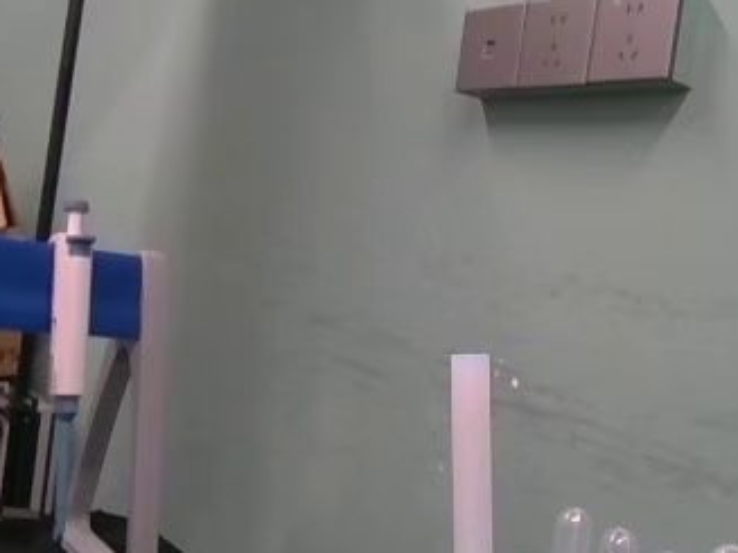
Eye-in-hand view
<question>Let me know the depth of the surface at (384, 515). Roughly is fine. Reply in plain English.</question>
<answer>Depth: 102 cm.</answer>
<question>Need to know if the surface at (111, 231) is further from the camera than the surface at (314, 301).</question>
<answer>yes</answer>
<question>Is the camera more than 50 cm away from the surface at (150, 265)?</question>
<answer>yes</answer>
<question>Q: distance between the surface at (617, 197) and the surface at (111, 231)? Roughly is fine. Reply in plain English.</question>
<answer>Best guess: 112 cm.</answer>
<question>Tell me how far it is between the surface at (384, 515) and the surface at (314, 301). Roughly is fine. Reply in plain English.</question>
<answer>I'd say 30 cm.</answer>
